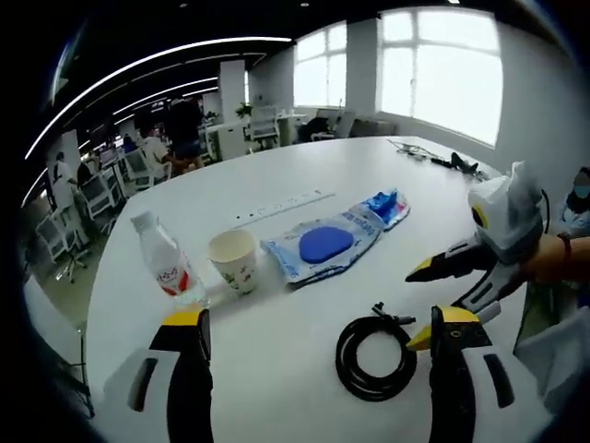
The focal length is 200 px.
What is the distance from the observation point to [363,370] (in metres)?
0.184

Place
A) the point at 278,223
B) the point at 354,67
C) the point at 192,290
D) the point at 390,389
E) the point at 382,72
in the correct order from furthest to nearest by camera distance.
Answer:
the point at 354,67 → the point at 382,72 → the point at 278,223 → the point at 192,290 → the point at 390,389

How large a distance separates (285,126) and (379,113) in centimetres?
154.6

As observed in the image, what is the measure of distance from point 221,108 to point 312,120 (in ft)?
12.037

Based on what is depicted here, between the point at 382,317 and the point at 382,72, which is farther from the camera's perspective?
the point at 382,72

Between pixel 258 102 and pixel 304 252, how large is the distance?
636.6 centimetres

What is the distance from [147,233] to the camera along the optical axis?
15.5 cm

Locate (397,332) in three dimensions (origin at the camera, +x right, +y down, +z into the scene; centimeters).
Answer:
(10.9, 13.7, 21.4)

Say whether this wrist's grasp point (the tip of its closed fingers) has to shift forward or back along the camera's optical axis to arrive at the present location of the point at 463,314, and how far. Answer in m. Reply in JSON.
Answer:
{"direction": "back", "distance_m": 0.046}

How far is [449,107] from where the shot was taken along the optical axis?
151.3 cm

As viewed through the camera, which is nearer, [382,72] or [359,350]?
[359,350]

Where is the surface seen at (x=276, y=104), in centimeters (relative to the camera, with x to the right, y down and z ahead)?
(-103.6, -328.4, 437.9)

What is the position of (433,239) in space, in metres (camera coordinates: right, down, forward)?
(0.263, 0.025, 0.376)

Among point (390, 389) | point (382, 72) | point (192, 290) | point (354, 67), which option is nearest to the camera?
point (390, 389)

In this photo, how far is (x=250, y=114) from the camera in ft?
8.617

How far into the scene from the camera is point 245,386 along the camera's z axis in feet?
0.539

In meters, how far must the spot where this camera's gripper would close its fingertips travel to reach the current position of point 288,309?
0.153

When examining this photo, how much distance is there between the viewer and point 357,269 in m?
0.317

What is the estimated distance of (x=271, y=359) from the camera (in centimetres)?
19.7

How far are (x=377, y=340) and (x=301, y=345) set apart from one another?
98 mm

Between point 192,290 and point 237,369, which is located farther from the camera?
point 192,290

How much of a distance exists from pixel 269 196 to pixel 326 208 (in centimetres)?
16.9

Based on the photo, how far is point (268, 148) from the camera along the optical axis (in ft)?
10.012

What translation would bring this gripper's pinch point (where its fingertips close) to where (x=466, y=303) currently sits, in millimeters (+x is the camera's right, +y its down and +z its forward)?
(141, 18, 4)

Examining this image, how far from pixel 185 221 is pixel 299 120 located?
3.126 meters

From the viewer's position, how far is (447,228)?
407 millimetres

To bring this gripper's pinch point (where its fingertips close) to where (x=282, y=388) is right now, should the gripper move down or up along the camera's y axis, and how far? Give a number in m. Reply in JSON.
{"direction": "down", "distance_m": 0.134}
